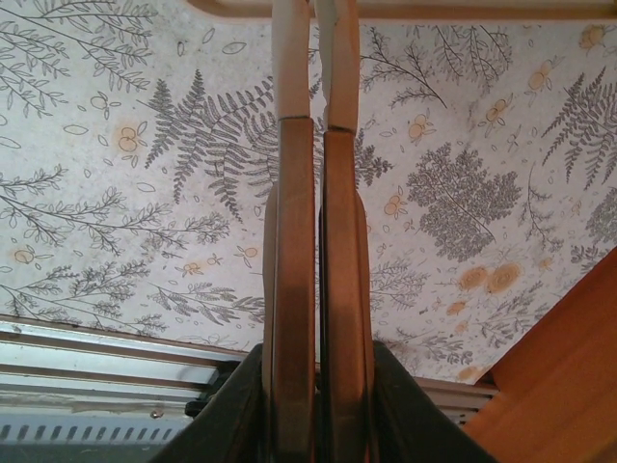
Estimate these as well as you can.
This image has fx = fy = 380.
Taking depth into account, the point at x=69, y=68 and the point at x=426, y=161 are 0.219m apart.
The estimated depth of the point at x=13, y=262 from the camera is 0.217m.
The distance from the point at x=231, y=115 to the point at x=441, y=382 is 0.411m.
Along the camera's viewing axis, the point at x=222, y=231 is 0.249m out.
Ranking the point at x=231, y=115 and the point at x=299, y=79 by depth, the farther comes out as the point at x=231, y=115.
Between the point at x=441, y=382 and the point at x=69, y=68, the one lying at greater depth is the point at x=441, y=382.
